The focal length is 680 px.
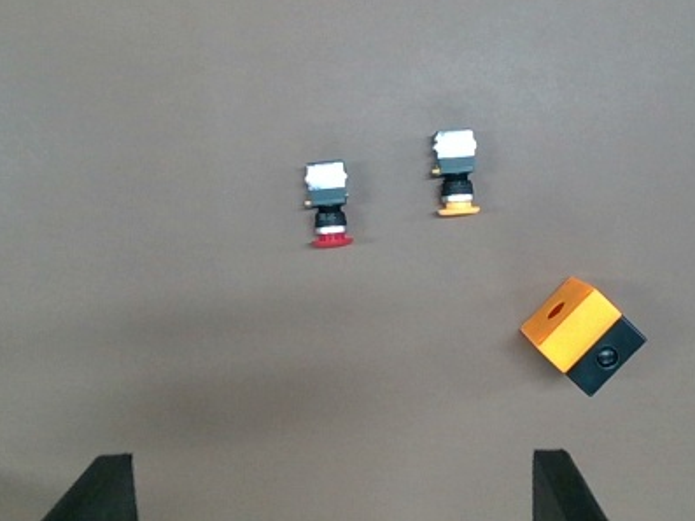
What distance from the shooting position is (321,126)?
0.632 metres

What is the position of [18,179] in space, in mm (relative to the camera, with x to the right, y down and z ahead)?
(-311, -78, 649)

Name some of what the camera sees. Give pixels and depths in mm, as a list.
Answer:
- red-capped button [326,207]: 620 mm

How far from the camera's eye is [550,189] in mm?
632

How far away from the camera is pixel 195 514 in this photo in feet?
2.260

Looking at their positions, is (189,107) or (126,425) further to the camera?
(126,425)

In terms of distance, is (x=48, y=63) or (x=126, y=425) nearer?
(x=48, y=63)

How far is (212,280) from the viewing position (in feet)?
2.151

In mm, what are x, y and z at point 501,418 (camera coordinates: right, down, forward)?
(151, 154, 665)

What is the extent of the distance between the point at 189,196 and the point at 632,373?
1.506 feet

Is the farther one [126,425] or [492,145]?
[126,425]

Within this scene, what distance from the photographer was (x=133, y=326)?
664 mm

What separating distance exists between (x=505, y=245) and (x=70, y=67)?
1.449ft

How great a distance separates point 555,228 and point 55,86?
0.491 m

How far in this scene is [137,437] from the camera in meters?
0.678

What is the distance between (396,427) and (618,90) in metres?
0.387

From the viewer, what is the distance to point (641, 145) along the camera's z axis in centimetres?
62.2

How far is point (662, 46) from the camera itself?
60.9 centimetres
